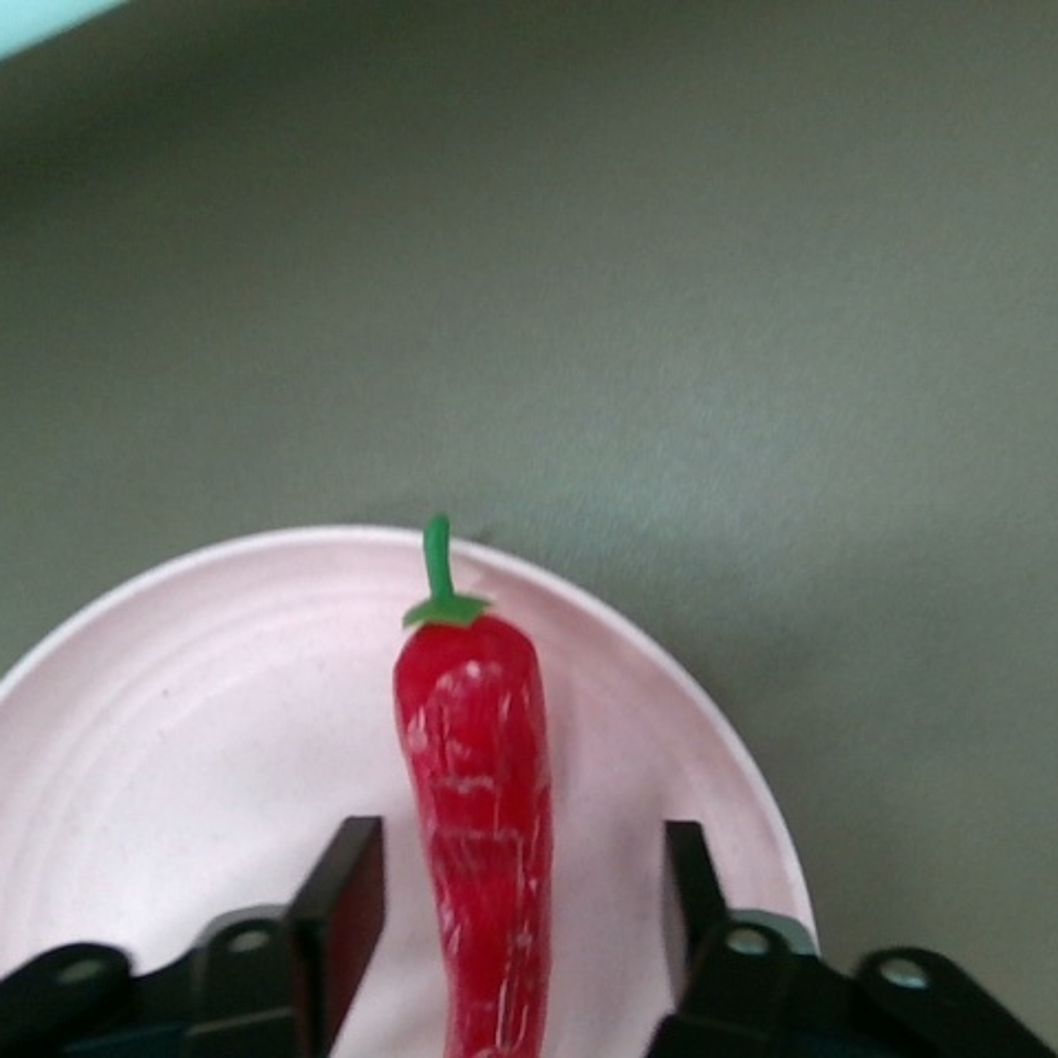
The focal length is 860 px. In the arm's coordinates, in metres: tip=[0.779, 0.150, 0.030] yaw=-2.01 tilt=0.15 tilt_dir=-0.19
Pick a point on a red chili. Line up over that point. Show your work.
Red chili: pixel (474, 818)
Spot straight below the gripper: (524, 853)
Error right in the picture: about -0.009 m
Error up in the picture: about 0.008 m
Picture right, in the arm's axes = (cos(yaw), sin(yaw)) = (cos(-2.01), sin(-2.01)) = (-0.425, -0.905)
Picture up, in the arm's axes = (-sin(yaw), cos(yaw)) = (0.905, -0.425)
Move = error right * picture right + error up * picture up = -0.009 * (-0.425, -0.905) + 0.008 * (0.905, -0.425) = (0.011, 0.005) m
Goal = tip + move = (0.779, 0.150) + (0.011, 0.005) = (0.790, 0.155) m
Distance to move = sqrt(0.011^2 + 0.005^2) = 0.012 m
Lined up already (within 0.02 m)? 0.012 < 0.02, so yes
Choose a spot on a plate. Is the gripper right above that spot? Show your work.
Plate: pixel (153, 772)
Spot straight below the gripper: (524, 853)
Error right in the picture: about -0.092 m
Error up in the picture: about 0.011 m
Picture right, in the arm's axes = (cos(yaw), sin(yaw)) = (cos(-2.01), sin(-2.01)) = (-0.425, -0.905)
Picture up, in the arm's axes = (-sin(yaw), cos(yaw)) = (0.905, -0.425)
Move = error right * picture right + error up * picture up = -0.092 * (-0.425, -0.905) + 0.011 * (0.905, -0.425) = (0.049, 0.079) m
Goal = tip + move = (0.779, 0.150) + (0.049, 0.079) = (0.828, 0.229) m
Distance to move = sqrt(0.049^2 + 0.079^2) = 0.093 m
Lined up (within 0.02 m)? 0.093 >= 0.02, so no
